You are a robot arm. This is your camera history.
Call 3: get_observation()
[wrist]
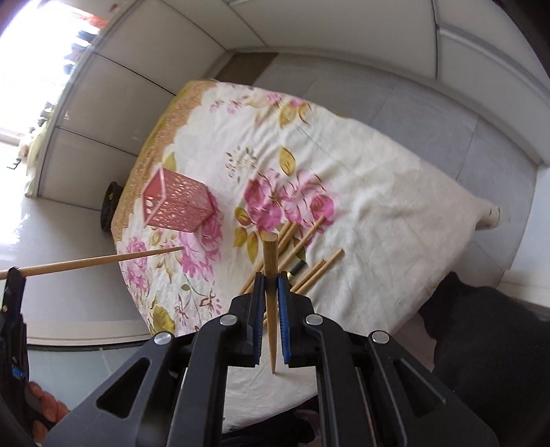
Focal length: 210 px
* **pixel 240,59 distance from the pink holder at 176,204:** 115.3 cm
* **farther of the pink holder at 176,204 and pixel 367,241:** the pink holder at 176,204
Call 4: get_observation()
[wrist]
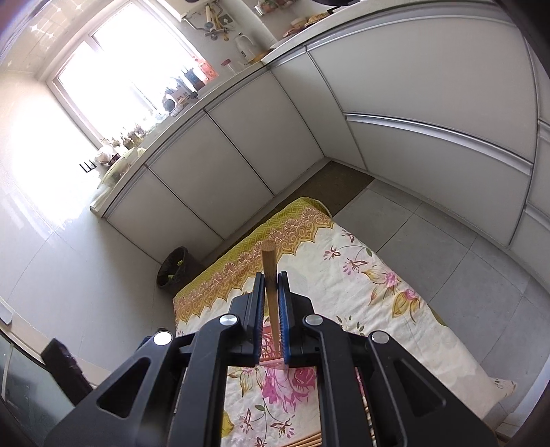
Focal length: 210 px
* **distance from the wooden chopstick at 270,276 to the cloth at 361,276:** 35.7 cm
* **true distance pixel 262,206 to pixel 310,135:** 51.3 cm
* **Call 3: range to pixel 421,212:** 18.3 cm
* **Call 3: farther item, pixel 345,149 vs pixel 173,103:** pixel 173,103
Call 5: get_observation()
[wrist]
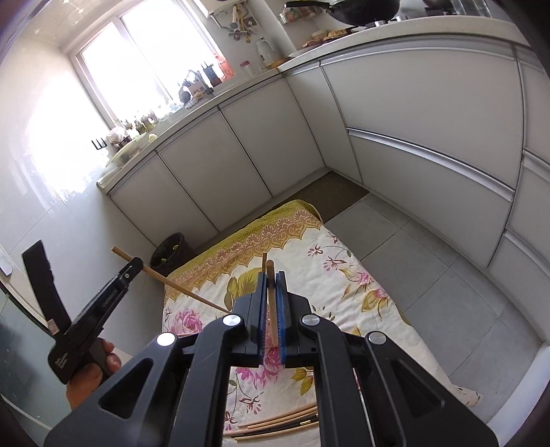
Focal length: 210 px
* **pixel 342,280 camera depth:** 45.4 cm
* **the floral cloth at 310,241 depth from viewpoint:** 59.1 cm
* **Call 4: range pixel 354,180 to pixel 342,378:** 116.3 cm
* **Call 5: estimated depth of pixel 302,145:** 120.2 cm
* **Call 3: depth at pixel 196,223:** 35.6 cm
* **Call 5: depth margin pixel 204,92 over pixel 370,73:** 74.4 cm
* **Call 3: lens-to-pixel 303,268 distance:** 25.1 cm
